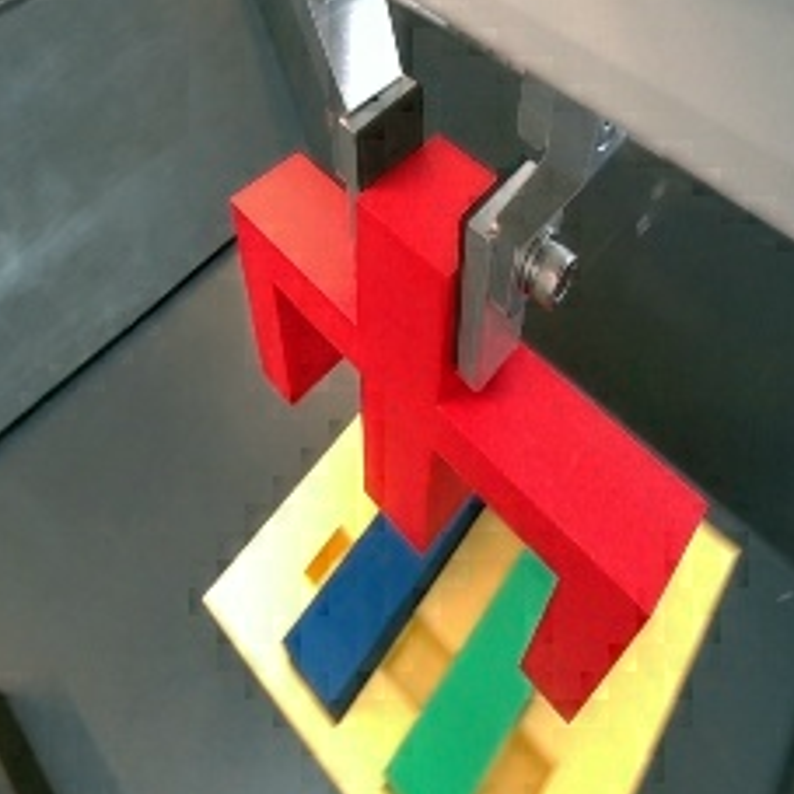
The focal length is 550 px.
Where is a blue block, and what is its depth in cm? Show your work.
Location: (386, 578)
Edge pixels: (339, 563), (411, 612)
Size in pixels = √((411 − 339)² + (612 − 563)²) = 87 px
Real size ≈ 4.5 cm
Depth = focal length × real size / size in pixels = 550 × 4.5 / 87 = 28.4 cm
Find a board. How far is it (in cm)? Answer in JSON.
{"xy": [648, 676], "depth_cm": 29.9}
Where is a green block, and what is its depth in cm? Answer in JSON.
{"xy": [473, 711], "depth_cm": 26.8}
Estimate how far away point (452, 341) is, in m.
0.134
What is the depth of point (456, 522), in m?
0.314
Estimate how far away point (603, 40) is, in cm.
7.1
